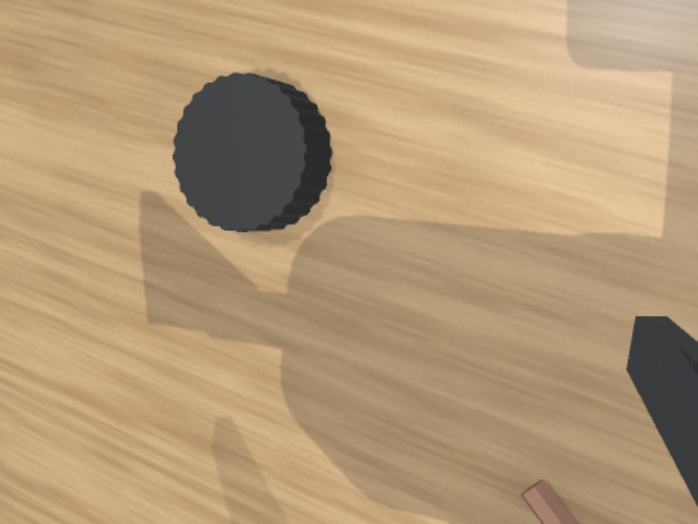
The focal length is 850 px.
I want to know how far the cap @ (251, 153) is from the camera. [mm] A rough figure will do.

176 millimetres

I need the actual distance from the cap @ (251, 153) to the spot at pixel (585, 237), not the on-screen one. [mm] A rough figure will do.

69 millimetres

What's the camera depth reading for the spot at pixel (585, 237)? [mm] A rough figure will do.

159 millimetres

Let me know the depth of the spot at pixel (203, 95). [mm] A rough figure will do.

180 millimetres

